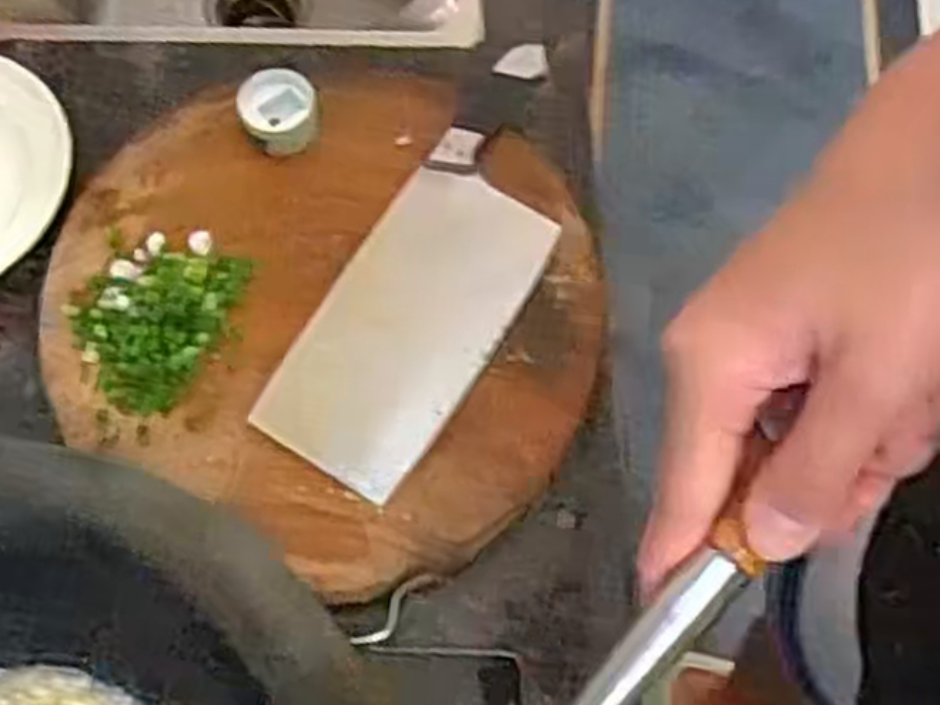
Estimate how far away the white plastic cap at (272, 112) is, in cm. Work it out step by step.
Edge pixels: (277, 67), (277, 156)
Actual span ≈ 5.9 cm
Apparent span = 156 - 67 = 89 px
Focal length ≈ 1140 px
Distance from the camera = focal length * actual span / apparent span = 1140 * 5.9 / 89 = 75.6 cm
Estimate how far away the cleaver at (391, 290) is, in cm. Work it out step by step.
Edge pixels: (498, 123), (284, 446)
Actual span ≈ 24.4 cm
Apparent span = sqrt((498 - 284)^2 + (446 - 123)^2) = 387 px
Distance from the camera = focal length * actual span / apparent span = 1140 * 24.4 / 387 = 71.9 cm
